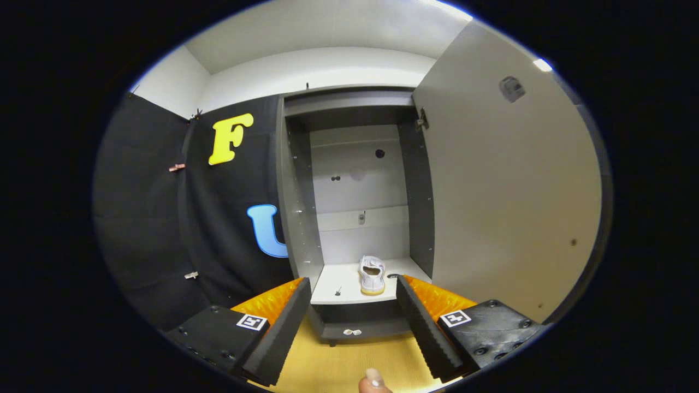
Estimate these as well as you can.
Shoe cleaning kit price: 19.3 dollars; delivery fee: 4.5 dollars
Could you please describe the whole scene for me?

A wide fisheye view shows a tall grey cabinet with its door open to the right and a white shoe resting on a shelf inside. On the left, black fabric hangs with a yellow letter F and a blue letter U on it. Two gripper jaws with orange parts and printed square markers reach in from the bottom, and a fingertip is visible at the lower edge.

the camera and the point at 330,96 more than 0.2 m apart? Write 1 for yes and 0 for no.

1

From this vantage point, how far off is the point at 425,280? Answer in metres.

0.451 m

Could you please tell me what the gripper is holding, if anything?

Nothing

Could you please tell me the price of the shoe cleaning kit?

19.3 dollars

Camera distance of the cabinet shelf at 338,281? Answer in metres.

0.505 m

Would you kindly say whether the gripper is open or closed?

Open

